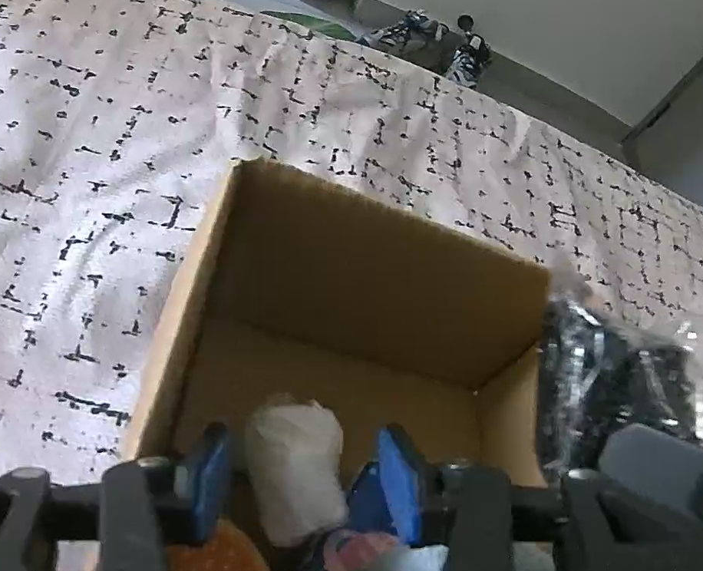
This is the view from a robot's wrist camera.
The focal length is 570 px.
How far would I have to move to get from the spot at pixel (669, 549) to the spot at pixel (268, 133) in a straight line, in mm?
Somewhere around 308 mm.
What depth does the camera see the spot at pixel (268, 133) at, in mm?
I'd estimate 330 mm.
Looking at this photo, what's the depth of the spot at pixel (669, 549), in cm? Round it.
Roughly 7 cm.
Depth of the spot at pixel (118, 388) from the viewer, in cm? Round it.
22 cm or so.
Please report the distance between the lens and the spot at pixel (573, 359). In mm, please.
131 mm or so.
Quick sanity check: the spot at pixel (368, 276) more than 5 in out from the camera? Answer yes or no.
Yes.
